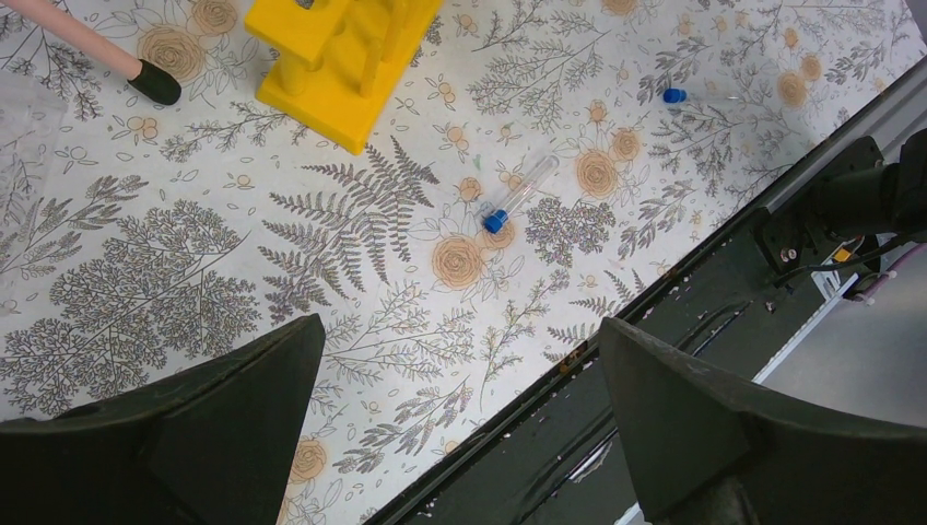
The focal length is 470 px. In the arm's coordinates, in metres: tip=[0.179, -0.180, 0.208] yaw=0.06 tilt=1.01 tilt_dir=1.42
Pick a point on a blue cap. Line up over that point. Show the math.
Blue cap: at (496, 219)
Where the gripper would land: (376, 320)
Offset right in the picture ≈ 0.088 m
Offset up in the picture ≈ 0.076 m
Picture right, in the arm's axes = (cos(yaw), sin(yaw)) = (cos(0.06), sin(0.06)) = (0.998, 0.060)
Picture up, in the arm's axes = (-sin(yaw), cos(yaw)) = (-0.060, 0.998)
Move = offset right · picture right + offset up · picture up = 0.088 · (0.998, 0.060) + 0.076 · (-0.060, 0.998) = (0.083, 0.081) m
Target = tip + move = (0.179, -0.180) + (0.083, 0.081) = (0.262, -0.099) m
Distance to move = √(0.083² + 0.081²) = 0.116 m
Lined up before moving (within 0.02 m)? 0.116 ≥ 0.02, so no
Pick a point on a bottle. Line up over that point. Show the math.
Bottle: at (546, 166)
Where the gripper would land: (376, 320)
Offset right in the picture ≈ 0.135 m
Offset up in the picture ≈ 0.125 m
Picture right, in the arm's axes = (cos(yaw), sin(yaw)) = (cos(0.06), sin(0.06)) = (0.998, 0.060)
Picture up, in the arm's axes = (-sin(yaw), cos(yaw)) = (-0.060, 0.998)
Move = offset right · picture right + offset up · picture up = 0.135 · (0.998, 0.060) + 0.125 · (-0.060, 0.998) = (0.127, 0.133) m
Target = tip + move = (0.179, -0.180) + (0.127, 0.133) = (0.306, -0.047) m
Distance to move = √(0.127² + 0.133²) = 0.184 m
Lined up before moving (within 0.02 m)? 0.184 ≥ 0.02, so no
